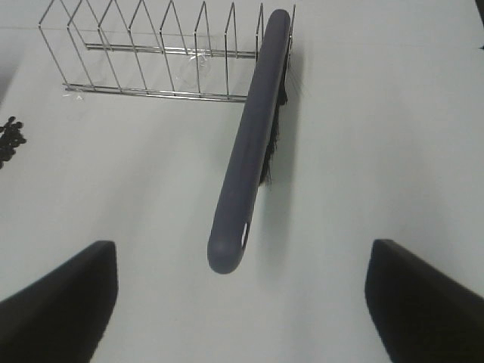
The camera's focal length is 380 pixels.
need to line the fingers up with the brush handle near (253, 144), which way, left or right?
right

